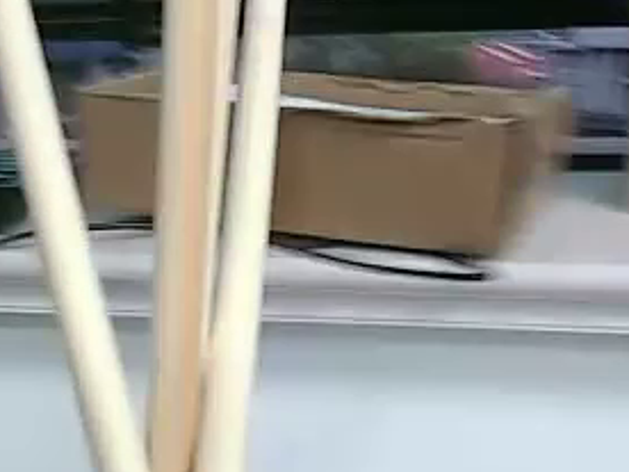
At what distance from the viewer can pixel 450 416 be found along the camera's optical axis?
1.409 ft

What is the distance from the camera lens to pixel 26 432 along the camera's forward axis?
0.460 m

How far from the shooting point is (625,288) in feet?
1.221

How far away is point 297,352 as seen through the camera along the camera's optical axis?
0.432m

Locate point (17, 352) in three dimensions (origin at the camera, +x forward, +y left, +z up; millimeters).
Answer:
(450, 133, -52)

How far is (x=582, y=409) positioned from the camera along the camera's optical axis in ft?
1.381

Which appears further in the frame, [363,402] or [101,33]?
[101,33]

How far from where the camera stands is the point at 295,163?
1.286 ft

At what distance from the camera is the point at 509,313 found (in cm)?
38.7

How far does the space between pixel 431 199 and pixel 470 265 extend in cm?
2.8

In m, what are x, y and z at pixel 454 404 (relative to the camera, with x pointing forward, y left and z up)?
(0.428, -0.058, -0.070)

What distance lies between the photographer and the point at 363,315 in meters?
0.398

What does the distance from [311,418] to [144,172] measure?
0.126 m

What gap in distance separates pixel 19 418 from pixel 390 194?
20.5 cm

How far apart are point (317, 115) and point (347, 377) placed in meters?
0.115

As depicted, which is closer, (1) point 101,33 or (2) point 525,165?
(2) point 525,165
